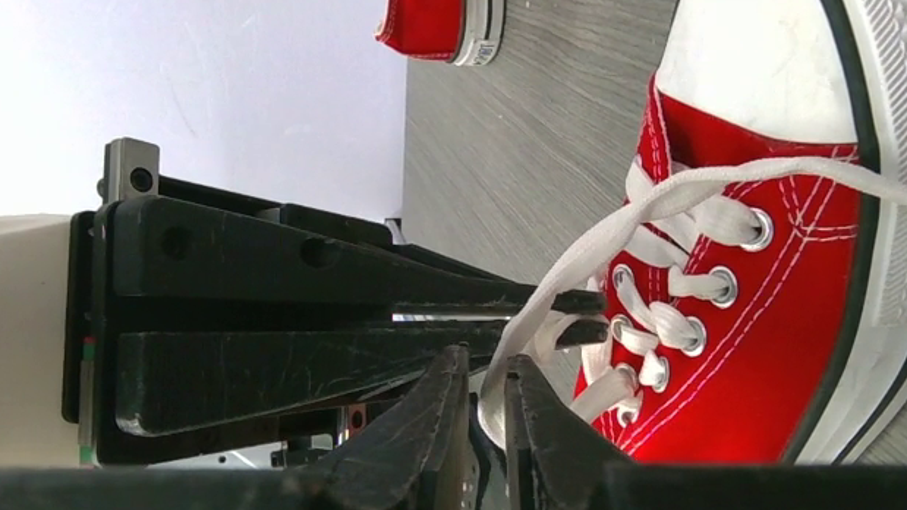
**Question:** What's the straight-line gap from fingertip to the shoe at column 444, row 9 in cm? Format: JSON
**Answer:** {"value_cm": 27.7}

